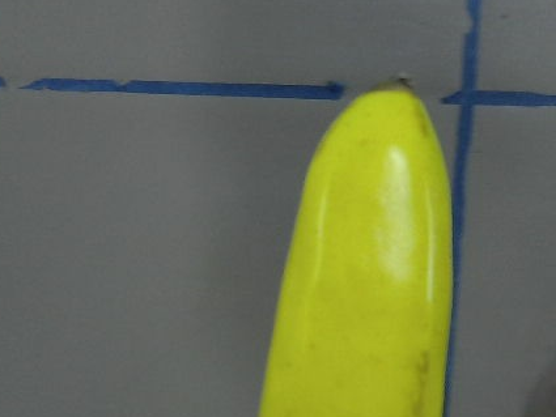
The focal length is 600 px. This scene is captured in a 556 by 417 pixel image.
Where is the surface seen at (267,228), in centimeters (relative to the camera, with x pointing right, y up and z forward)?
(-0.8, -1.5, 46.0)

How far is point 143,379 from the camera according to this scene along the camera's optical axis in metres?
0.474

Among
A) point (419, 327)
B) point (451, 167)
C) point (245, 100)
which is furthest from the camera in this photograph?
point (245, 100)

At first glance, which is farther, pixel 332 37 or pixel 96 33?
pixel 96 33

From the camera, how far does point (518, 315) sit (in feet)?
1.378

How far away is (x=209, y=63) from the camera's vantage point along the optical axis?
1.560ft

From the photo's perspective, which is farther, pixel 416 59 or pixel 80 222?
pixel 80 222

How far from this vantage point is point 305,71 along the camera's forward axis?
0.460 meters

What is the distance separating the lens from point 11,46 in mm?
511

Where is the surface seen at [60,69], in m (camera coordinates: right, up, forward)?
(-0.178, 0.113, 0.501)

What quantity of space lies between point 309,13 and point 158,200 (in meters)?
0.183

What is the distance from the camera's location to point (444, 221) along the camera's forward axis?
0.144m

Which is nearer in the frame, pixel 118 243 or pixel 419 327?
pixel 419 327

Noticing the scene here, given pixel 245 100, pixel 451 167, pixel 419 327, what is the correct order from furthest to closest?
pixel 245 100
pixel 451 167
pixel 419 327

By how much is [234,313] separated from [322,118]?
0.162 m

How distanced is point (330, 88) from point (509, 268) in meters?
0.183

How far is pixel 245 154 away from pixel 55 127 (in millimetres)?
162

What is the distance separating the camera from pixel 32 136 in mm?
503

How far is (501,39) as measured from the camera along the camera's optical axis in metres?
0.433

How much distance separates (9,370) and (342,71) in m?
0.363

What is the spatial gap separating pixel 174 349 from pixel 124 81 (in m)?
0.217

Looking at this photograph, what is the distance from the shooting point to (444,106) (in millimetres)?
438

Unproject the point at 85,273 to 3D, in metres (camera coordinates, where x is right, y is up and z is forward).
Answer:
(-0.156, -0.053, 0.488)
